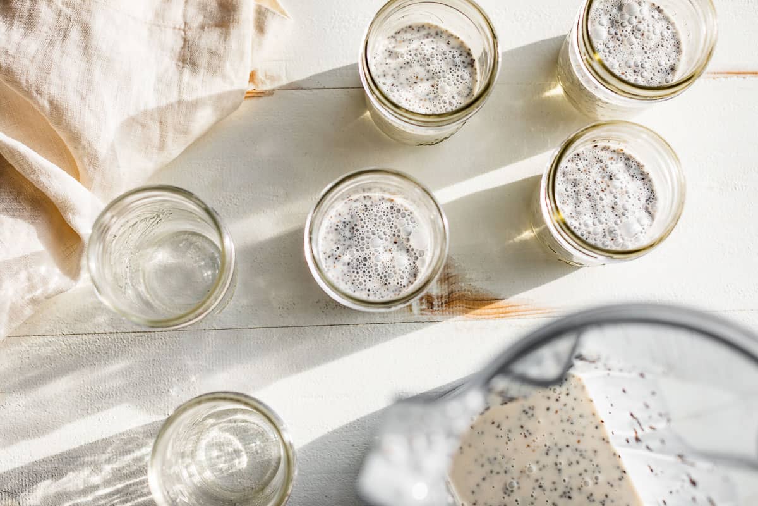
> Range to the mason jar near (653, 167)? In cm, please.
52 centimetres.
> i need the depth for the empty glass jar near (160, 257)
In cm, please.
52 centimetres.
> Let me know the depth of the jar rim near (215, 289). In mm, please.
482 millimetres.
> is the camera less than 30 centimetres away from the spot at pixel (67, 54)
No.
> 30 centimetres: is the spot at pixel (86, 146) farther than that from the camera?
Yes.
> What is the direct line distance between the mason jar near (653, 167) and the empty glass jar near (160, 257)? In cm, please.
26 centimetres.
